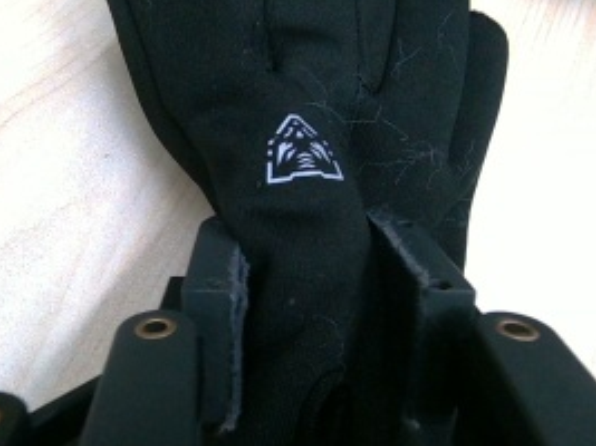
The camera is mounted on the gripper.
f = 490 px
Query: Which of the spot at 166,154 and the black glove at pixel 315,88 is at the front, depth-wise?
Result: The black glove at pixel 315,88
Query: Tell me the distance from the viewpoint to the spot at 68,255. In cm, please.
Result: Approximately 10.9 centimeters
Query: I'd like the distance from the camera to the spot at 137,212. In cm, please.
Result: Approximately 11.7 centimeters
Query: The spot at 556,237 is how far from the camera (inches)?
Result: Approximately 5.8 inches
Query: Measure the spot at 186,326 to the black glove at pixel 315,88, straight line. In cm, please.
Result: Approximately 5.5 centimeters
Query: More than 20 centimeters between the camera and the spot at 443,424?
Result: No
